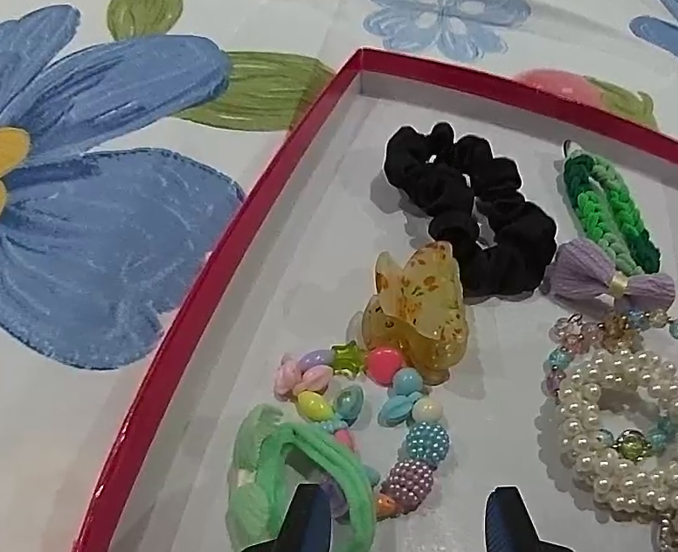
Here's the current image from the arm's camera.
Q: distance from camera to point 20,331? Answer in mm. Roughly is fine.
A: 162 millimetres
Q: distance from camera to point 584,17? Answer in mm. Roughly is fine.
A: 333 millimetres
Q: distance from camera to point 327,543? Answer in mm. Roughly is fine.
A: 104 millimetres
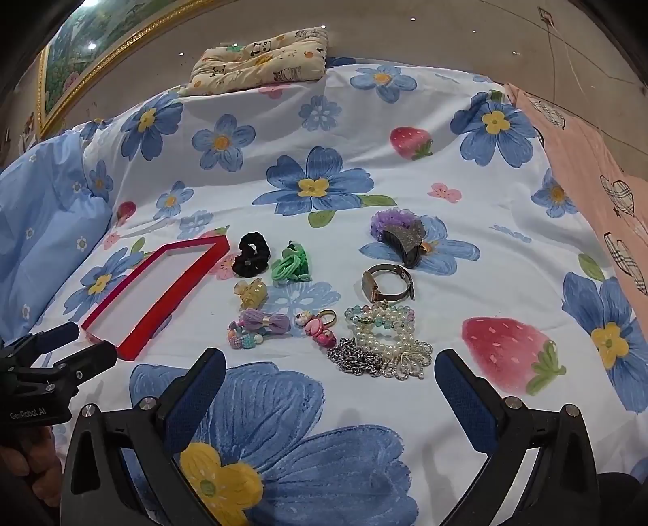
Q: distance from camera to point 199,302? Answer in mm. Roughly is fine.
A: 325 millimetres
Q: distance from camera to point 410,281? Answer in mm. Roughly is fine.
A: 288 millimetres
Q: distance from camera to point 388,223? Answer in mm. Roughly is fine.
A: 385 millimetres
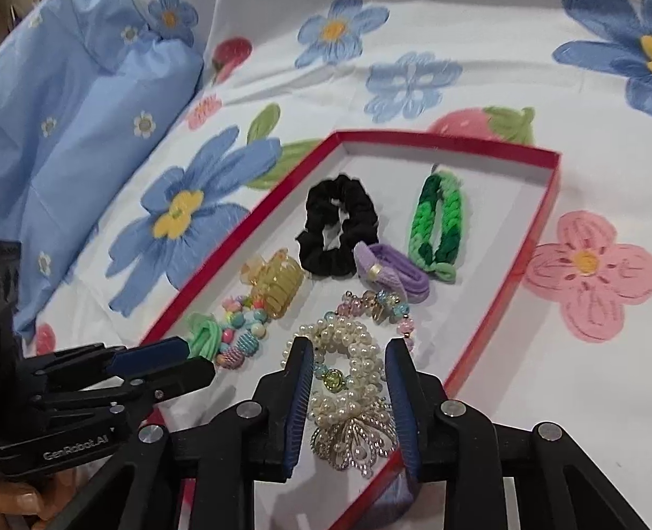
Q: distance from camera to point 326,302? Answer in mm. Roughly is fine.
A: 213 millimetres
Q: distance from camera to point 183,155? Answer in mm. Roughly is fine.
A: 466 millimetres
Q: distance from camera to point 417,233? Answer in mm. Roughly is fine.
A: 199 millimetres
